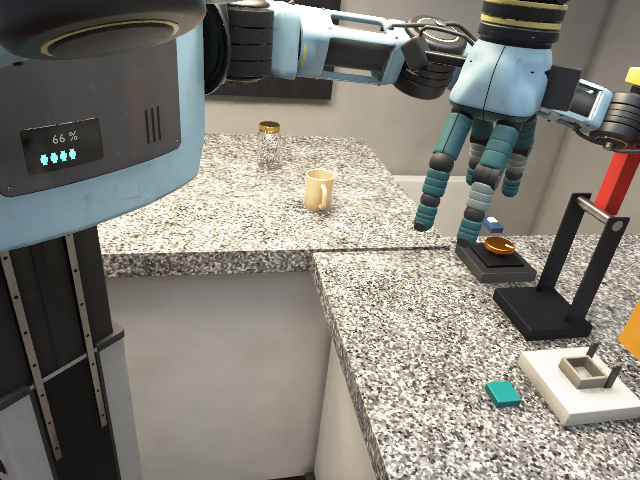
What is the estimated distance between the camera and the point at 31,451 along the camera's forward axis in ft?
2.44

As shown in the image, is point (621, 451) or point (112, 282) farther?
point (112, 282)

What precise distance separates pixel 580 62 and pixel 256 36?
228.0 centimetres

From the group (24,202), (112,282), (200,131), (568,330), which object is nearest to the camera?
(24,202)

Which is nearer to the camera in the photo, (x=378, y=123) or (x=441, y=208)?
(x=378, y=123)

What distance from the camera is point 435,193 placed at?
387 millimetres

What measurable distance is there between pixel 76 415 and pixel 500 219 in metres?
2.42

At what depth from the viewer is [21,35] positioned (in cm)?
19.0

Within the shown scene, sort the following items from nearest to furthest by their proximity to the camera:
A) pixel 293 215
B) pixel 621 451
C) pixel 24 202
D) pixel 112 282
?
pixel 24 202 < pixel 621 451 < pixel 112 282 < pixel 293 215

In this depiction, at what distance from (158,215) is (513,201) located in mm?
2112

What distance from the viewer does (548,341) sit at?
887 mm

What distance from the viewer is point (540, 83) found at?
361 millimetres

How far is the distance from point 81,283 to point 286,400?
2.628 feet

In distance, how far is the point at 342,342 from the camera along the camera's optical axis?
83.8 centimetres

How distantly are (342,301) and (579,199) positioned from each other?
1.531 feet

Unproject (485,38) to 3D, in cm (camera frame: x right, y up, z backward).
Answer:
(12.5, 15.2, -36.7)

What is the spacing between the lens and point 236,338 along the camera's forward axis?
3.988 feet

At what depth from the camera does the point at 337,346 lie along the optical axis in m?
0.87

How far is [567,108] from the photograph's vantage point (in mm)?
367

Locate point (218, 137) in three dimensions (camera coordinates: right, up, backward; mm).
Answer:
(-348, 351, -1666)

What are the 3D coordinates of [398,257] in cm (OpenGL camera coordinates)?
(17.7, -4.0, -109.8)

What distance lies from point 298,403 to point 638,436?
34.10 inches
